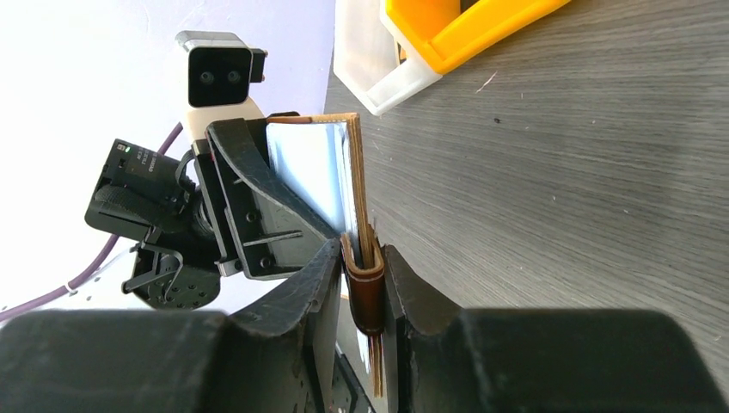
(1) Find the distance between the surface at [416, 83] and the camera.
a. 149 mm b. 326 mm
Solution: b. 326 mm
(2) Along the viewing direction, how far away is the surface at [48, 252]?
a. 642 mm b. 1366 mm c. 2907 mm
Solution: a. 642 mm
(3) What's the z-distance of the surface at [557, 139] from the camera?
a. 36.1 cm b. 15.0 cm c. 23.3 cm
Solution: c. 23.3 cm
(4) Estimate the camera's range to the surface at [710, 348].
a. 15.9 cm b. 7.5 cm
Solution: a. 15.9 cm
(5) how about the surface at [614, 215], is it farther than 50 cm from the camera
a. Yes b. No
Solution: b. No
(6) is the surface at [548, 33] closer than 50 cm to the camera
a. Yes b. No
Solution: a. Yes
